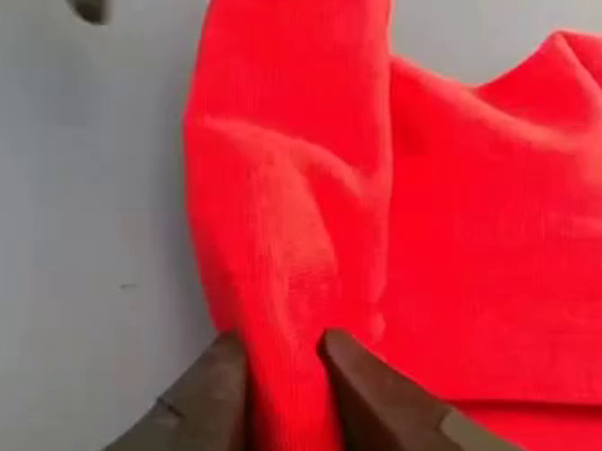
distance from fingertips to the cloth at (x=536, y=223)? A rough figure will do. 0.07 meters
